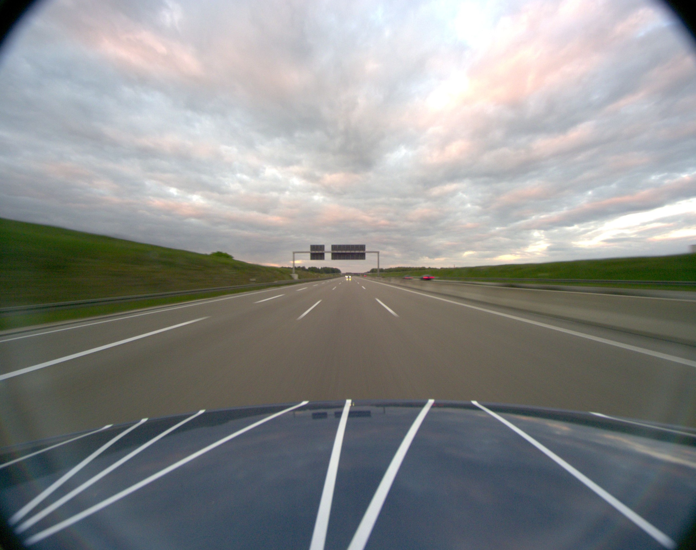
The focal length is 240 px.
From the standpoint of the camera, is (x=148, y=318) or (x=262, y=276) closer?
(x=148, y=318)

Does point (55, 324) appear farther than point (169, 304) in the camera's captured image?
No

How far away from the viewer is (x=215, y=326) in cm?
844

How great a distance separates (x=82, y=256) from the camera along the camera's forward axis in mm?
16661

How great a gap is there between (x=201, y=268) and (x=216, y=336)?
24784 millimetres

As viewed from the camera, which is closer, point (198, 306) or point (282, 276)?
point (198, 306)

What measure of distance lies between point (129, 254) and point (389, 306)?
72.4 ft

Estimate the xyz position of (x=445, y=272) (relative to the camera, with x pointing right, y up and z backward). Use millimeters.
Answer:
(30216, 1533, -76470)

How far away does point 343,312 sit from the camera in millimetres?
10899

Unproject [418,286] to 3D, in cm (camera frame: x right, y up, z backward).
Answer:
(679, -86, -2402)

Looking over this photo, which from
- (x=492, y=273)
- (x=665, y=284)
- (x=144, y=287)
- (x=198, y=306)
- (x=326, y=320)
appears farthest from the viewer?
(x=492, y=273)

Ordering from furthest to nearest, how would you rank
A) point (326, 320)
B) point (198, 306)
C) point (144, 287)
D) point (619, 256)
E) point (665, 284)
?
point (619, 256), point (665, 284), point (144, 287), point (198, 306), point (326, 320)

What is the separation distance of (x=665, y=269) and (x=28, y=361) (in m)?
42.5

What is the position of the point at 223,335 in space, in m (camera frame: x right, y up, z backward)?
(-3.70, -1.69, -7.20)

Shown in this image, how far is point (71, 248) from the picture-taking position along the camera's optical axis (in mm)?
16674

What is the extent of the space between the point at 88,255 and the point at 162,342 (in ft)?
55.8

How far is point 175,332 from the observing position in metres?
7.83

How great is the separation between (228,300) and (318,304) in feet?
26.3

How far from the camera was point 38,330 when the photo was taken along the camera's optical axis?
8.39 metres

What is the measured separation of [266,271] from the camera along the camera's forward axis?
49499 millimetres

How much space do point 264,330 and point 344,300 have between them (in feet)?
27.7

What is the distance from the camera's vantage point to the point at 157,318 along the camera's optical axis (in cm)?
1066

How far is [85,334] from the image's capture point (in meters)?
7.84
